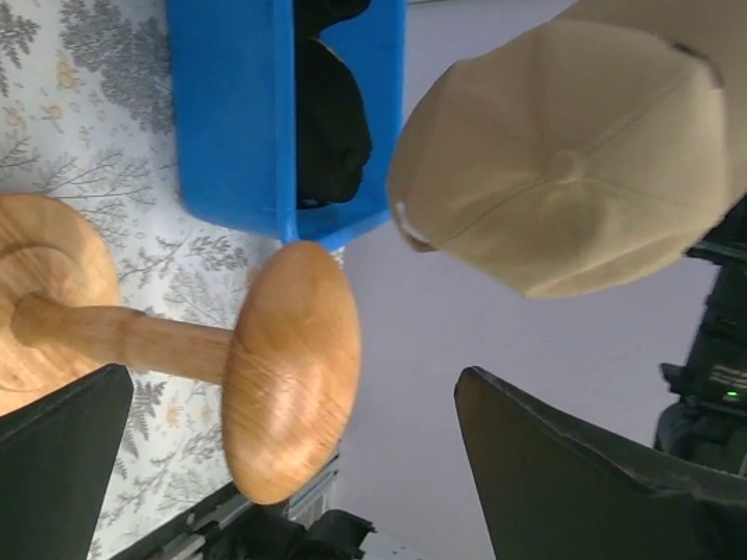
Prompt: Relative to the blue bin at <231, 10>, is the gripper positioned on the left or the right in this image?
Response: Right

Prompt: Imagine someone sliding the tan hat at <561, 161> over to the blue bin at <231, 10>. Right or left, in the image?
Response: Left

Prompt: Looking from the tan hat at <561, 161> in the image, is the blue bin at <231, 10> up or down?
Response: Up

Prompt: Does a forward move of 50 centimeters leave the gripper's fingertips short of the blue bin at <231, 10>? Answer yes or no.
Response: No

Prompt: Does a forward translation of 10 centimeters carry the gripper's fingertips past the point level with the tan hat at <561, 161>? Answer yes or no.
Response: No

